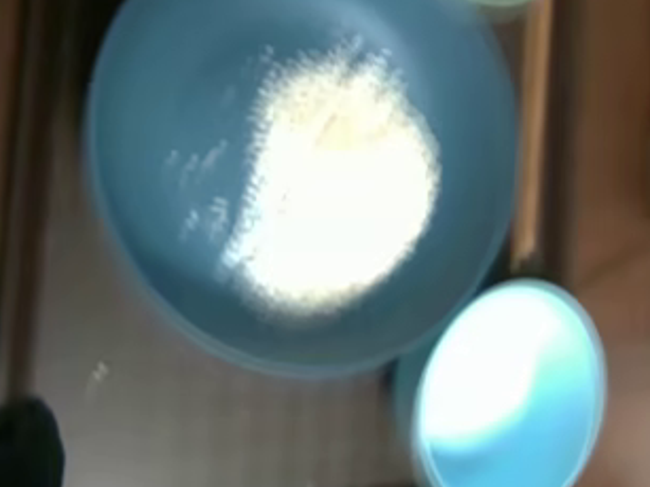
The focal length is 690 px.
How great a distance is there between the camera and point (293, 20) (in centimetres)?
33.2

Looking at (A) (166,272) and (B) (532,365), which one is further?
(B) (532,365)

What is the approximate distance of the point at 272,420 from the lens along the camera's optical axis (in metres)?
0.34

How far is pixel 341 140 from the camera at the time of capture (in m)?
0.34

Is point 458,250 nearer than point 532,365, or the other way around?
point 458,250

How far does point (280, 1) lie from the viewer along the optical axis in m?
0.32

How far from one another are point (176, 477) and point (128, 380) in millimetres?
50

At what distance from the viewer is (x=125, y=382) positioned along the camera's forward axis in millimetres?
310

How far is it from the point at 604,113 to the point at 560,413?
0.19 m

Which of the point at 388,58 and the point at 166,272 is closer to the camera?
the point at 166,272

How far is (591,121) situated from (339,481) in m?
0.27

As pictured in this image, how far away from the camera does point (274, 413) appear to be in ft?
1.12

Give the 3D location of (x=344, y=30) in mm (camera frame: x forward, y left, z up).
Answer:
(345, -10, 109)

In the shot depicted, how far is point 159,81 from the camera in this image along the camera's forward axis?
31.0 cm

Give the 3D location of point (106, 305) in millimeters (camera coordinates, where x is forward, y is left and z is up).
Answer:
(306, 93, -26)

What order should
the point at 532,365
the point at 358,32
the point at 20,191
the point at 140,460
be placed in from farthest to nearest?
1. the point at 532,365
2. the point at 358,32
3. the point at 140,460
4. the point at 20,191

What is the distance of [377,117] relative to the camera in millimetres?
352

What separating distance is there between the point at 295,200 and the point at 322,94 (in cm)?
5.5

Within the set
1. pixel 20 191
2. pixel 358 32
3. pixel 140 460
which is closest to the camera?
pixel 20 191

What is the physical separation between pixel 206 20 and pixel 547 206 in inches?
8.99

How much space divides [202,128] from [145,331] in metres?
0.10

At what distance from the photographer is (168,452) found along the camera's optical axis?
31.9 cm

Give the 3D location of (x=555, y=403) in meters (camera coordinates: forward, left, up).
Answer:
(0.390, -0.132, -0.091)
